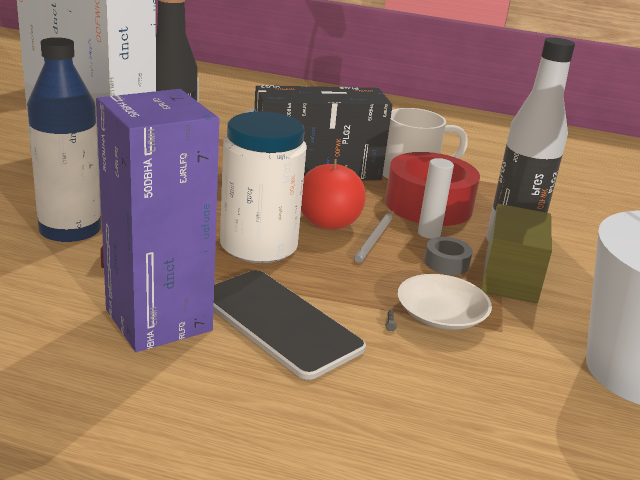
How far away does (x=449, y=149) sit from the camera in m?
1.141

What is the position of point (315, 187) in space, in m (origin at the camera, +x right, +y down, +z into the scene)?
(-0.005, -0.057, 0.851)

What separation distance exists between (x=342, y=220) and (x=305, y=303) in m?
0.151

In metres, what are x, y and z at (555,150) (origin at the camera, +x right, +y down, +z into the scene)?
(0.246, -0.094, 0.824)

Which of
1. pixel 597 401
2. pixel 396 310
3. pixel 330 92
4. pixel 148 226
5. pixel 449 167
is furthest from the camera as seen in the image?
pixel 330 92

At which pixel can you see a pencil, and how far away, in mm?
(373, 237), 863 mm

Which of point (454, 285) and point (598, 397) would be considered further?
point (454, 285)

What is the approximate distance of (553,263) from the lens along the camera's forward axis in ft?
2.854

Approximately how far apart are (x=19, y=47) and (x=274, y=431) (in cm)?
104.0

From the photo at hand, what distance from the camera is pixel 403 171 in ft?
3.059

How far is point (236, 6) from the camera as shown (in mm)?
1342

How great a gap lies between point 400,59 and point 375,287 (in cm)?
62.8

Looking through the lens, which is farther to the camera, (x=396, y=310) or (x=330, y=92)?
(x=330, y=92)

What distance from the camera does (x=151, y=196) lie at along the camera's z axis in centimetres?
60.4

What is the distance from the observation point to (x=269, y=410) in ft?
2.028

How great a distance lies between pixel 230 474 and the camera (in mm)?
556

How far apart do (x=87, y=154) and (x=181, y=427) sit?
32.2 centimetres

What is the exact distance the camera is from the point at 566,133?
0.827 meters
